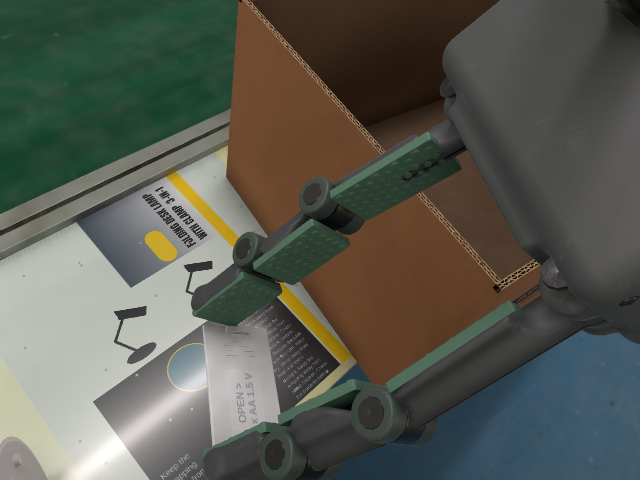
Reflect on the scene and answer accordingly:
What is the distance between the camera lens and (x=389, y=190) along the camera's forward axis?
193mm

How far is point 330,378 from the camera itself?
1.736 ft

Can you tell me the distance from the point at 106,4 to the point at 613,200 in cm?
87.0

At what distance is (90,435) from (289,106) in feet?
1.119

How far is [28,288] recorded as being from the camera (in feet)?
1.707

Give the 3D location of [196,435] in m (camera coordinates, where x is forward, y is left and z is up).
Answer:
(0.474, 0.114, -0.180)

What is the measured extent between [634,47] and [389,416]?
111 millimetres

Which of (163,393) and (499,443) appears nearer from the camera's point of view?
(163,393)

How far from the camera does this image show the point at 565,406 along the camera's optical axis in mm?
1403

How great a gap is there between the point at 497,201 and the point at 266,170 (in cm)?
42.9

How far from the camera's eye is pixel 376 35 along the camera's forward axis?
60.0 cm

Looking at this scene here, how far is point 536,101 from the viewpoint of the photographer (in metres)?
0.129

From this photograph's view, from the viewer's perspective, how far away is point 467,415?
1.333m

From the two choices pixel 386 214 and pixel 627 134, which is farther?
pixel 386 214

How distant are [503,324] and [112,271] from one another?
0.494 meters

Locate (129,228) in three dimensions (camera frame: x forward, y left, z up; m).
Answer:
(0.582, 0.216, 0.013)

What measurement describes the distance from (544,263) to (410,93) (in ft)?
2.191

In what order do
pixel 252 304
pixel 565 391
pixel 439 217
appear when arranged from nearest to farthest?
1. pixel 252 304
2. pixel 439 217
3. pixel 565 391

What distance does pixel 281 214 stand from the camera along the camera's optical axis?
557 millimetres

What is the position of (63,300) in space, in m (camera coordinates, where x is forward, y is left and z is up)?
(0.520, 0.259, -0.061)

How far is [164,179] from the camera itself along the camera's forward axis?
63.0 cm

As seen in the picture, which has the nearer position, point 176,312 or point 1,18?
point 176,312

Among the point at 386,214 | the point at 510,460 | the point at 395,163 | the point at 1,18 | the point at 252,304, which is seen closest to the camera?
the point at 395,163
